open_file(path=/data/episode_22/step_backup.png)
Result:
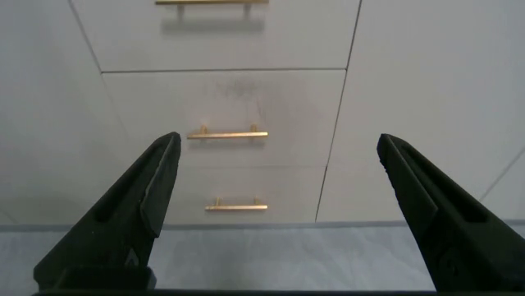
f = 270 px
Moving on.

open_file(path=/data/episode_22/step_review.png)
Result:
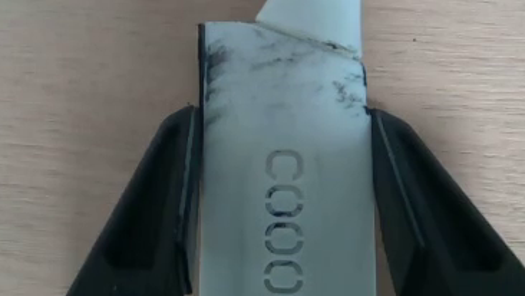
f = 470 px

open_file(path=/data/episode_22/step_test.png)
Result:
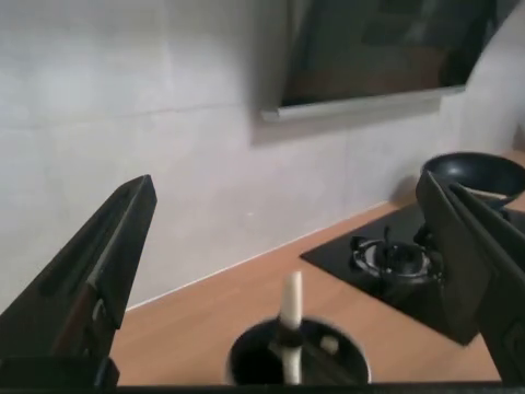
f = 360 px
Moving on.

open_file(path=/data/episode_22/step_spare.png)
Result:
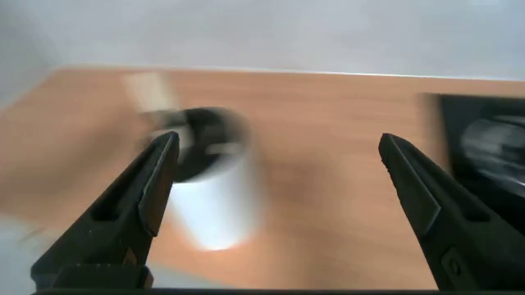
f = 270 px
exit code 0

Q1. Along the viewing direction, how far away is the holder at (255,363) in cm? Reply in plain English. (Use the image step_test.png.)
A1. The camera is separated from the holder at (255,363) by 37.1cm.

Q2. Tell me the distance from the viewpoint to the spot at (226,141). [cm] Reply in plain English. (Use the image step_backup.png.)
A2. From where the picture was taken, the spot at (226,141) is about 53.4cm away.

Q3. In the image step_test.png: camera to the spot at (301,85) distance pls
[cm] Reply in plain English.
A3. The spot at (301,85) sits 71.6cm from the camera.

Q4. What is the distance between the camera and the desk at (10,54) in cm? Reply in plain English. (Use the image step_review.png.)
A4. Looking through the camera, the desk at (10,54) is about 15.0cm away.

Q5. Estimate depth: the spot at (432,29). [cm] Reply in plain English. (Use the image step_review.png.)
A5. From the lens, the spot at (432,29) is about 15.9cm away.

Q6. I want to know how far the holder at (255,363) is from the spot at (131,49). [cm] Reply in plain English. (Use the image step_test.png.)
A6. The straight-line distance between the holder at (255,363) and the spot at (131,49) is 55.5cm.

